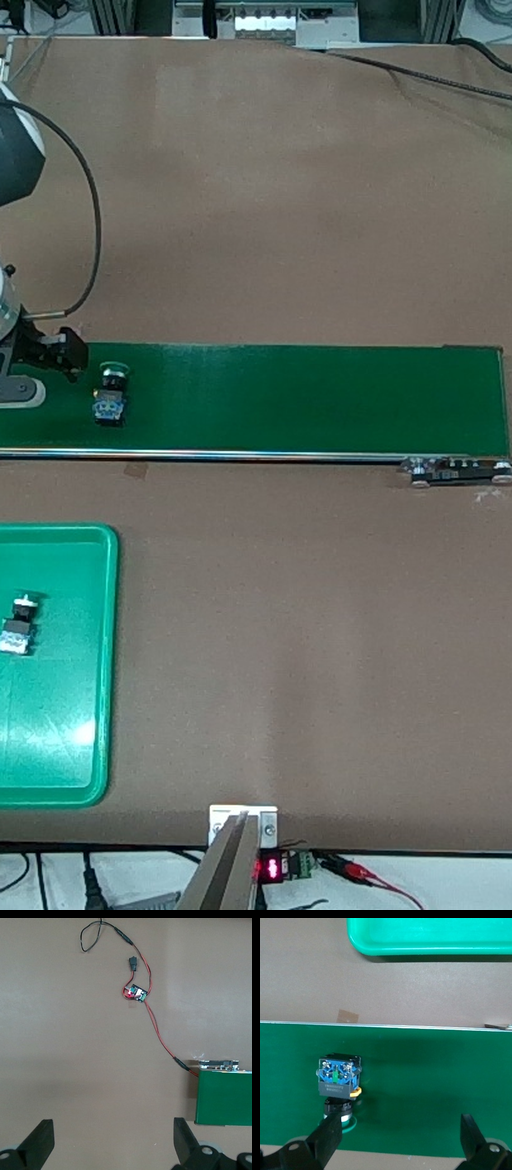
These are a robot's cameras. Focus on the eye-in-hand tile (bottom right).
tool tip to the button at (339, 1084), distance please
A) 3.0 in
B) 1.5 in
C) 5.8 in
A)
